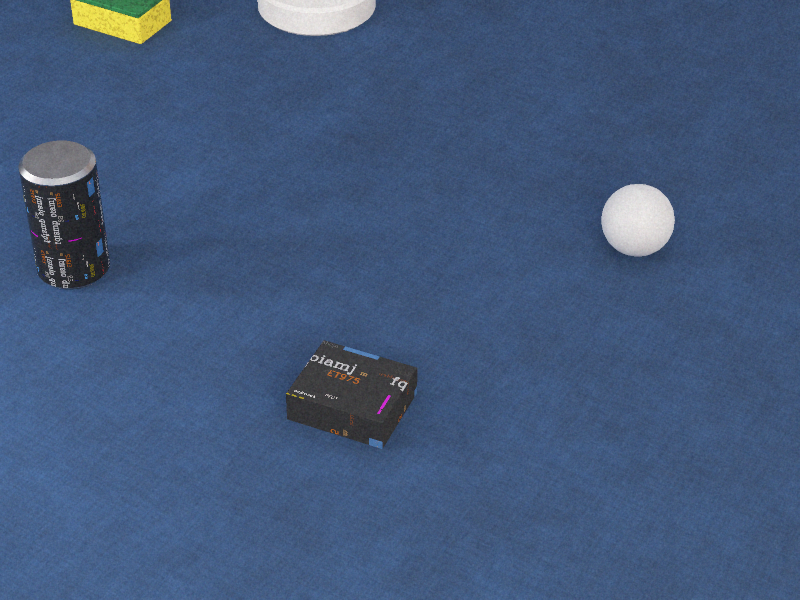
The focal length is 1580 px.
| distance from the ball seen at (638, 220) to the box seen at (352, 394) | 0.33m. |
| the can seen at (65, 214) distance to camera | 1.36m. |
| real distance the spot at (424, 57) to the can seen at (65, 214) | 0.52m. |
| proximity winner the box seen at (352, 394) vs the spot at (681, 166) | The box seen at (352, 394). |
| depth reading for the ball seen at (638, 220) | 1.42m. |
